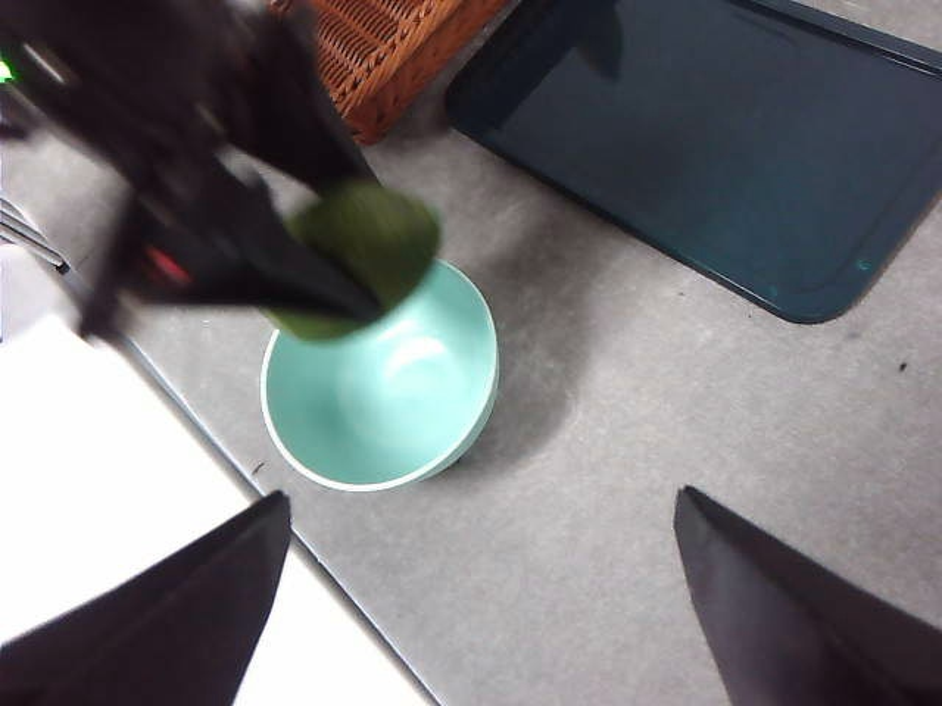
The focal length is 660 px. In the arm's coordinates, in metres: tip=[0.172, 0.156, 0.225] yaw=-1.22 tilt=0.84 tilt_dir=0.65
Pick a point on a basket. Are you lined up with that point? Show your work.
Basket: pixel (371, 77)
Spot straight below the gripper: (620, 595)
Gap right in the image ~ -0.106 m
Gap up in the image ~ 0.261 m
Image right, in the arm's axes = (cos(yaw), sin(yaw)) = (cos(-1.22), sin(-1.22)) = (0.344, -0.939)
Image up, in the arm's axes = (-sin(yaw), cos(yaw)) = (0.939, 0.344)
Move = gap right * image right + gap up * image up = -0.106 * (0.344, -0.939) + 0.261 * (0.939, 0.344) = (0.209, 0.189) m
Goal = tip + move = (0.172, 0.156) + (0.209, 0.189) = (0.381, 0.345) m
Distance to move = sqrt(0.209**2 + 0.189**2) = 0.282 m
Lined up (within 0.02 m)? 0.282 >= 0.02, so no
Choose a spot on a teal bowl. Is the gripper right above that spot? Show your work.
Teal bowl: pixel (371, 411)
Spot straight below the gripper: (620, 595)
Gap right in the image ~ -0.124 m
Gap up in the image ~ 0.093 m
Image right, in the arm's axes = (cos(yaw), sin(yaw)) = (cos(-1.22), sin(-1.22)) = (0.344, -0.939)
Image up, in the arm's axes = (-sin(yaw), cos(yaw)) = (0.939, 0.344)
Move = gap right * image right + gap up * image up = -0.124 * (0.344, -0.939) + 0.093 * (0.939, 0.344) = (0.045, 0.148) m
Goal = tip + move = (0.172, 0.156) + (0.045, 0.148) = (0.217, 0.304) m
Distance to move = sqrt(0.045**2 + 0.148**2) = 0.155 m
Lined up (within 0.02 m)? 0.155 >= 0.02, so no
